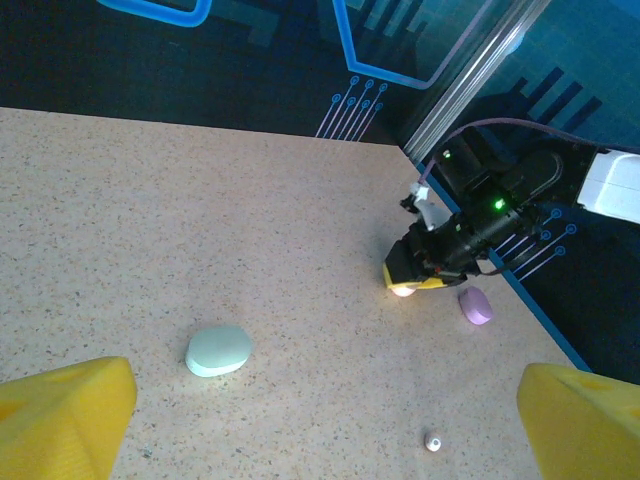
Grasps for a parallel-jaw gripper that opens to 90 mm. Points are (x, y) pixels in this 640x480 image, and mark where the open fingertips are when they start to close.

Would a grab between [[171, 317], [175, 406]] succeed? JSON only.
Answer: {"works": false, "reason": "slips"}

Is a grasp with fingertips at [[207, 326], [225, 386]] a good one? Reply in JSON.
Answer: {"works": true}

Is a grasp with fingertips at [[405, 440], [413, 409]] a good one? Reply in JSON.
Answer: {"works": false, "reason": "misses"}

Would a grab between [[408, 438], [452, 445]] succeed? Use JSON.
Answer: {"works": true}

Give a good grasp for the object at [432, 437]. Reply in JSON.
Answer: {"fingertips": [[417, 431], [443, 451]]}

